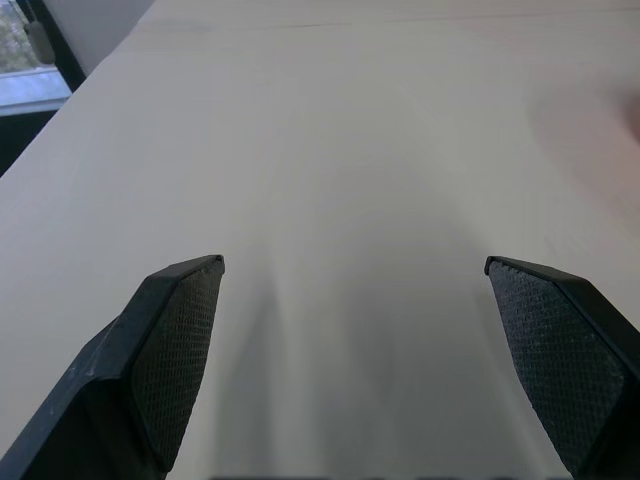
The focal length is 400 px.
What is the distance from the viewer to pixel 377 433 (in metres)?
0.10

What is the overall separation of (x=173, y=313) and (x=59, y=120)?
0.24 meters

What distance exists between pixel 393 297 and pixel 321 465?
55mm

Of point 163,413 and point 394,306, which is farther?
point 394,306

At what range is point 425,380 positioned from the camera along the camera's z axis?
11.1 centimetres

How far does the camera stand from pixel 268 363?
123 millimetres

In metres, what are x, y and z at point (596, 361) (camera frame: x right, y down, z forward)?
(0.044, 0.019, 0.062)

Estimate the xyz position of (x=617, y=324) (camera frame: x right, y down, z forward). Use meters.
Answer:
(0.049, 0.014, 0.064)

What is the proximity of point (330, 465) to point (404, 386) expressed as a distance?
0.095 ft

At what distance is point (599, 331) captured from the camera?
6.2cm

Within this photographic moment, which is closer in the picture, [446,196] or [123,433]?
[123,433]

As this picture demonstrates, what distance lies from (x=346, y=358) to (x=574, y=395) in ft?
0.21

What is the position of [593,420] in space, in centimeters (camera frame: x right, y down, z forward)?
(4.4, 2.9, 6.2)

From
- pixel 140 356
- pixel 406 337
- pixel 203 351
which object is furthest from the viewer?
pixel 406 337

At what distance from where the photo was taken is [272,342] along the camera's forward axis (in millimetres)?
128

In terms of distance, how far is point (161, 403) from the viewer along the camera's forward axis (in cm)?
6.6

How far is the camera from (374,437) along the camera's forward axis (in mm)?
105

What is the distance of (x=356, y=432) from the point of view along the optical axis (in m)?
0.11

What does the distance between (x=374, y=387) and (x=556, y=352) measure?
2.14 inches

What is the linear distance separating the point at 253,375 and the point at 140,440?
0.06 m

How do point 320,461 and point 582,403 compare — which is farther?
point 320,461

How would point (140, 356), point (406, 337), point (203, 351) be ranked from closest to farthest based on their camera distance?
point (140, 356)
point (203, 351)
point (406, 337)

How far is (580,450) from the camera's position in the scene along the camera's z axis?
65mm
